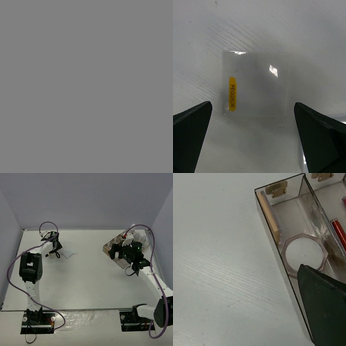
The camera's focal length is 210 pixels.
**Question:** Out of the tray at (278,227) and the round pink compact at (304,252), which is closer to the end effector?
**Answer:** The tray

